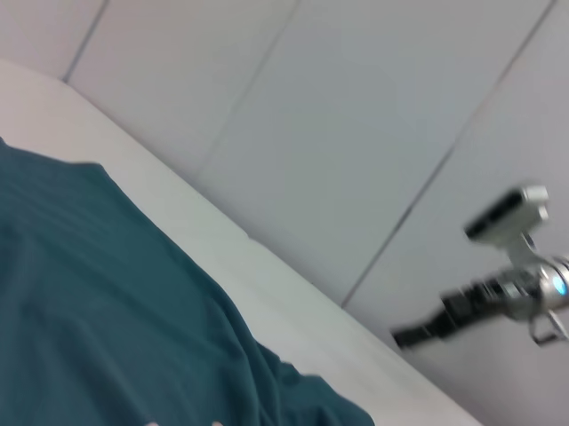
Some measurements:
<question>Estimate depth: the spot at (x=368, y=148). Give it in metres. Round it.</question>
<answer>0.92 m from the camera.</answer>
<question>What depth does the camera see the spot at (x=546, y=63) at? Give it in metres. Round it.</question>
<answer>The spot at (x=546, y=63) sits about 0.82 m away.</answer>
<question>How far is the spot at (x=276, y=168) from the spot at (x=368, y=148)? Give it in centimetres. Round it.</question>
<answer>It's about 17 cm.</answer>
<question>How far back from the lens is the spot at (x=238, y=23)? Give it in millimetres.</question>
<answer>Somewhere near 1016 mm.</answer>
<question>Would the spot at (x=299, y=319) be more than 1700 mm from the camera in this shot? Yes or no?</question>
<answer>No</answer>
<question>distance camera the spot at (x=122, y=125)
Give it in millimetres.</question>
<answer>I'd say 1116 mm.</answer>
